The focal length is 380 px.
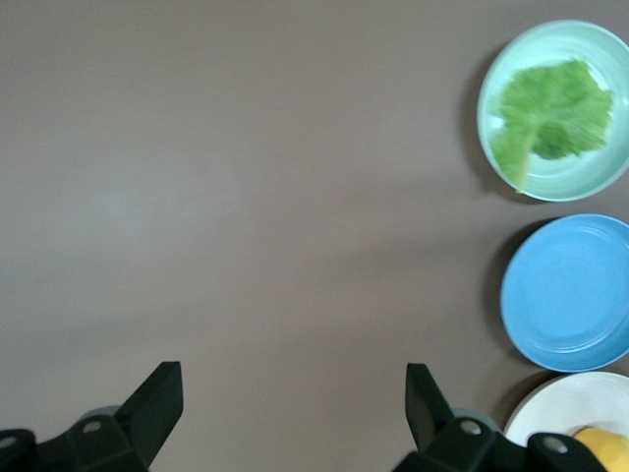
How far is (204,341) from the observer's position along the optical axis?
1.539ft

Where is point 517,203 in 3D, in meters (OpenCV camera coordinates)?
(0.247, -0.046, 0.468)

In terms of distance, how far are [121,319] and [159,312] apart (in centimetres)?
4.8

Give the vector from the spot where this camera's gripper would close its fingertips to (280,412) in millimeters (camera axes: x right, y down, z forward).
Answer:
(-37, 159, 322)

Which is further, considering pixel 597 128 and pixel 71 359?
pixel 71 359

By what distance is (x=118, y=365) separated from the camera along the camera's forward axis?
0.468m

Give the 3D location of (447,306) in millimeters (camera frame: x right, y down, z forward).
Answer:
(164, 83, 480)

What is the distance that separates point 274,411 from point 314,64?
0.427 meters

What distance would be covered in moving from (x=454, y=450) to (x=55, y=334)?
51.3 cm

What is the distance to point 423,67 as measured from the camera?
17.42 inches

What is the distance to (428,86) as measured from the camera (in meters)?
0.445

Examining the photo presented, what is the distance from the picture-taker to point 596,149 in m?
0.442

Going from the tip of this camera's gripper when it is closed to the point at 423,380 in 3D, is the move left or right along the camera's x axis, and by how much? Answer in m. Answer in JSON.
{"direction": "right", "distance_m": 0.047}

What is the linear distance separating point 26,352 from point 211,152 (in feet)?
1.097

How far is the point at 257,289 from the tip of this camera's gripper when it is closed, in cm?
30.7

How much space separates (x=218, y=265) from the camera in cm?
45.8

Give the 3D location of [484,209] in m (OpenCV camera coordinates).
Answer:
(0.205, -0.037, 0.467)

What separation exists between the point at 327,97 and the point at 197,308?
0.295 m

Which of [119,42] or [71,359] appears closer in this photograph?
[119,42]

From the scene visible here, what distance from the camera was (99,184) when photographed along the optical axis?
0.441 metres

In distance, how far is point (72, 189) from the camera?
44.0cm

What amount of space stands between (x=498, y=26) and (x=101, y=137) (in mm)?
479

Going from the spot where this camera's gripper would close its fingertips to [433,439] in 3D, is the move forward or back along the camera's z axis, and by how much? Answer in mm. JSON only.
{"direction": "back", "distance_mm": 62}

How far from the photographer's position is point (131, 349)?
466mm
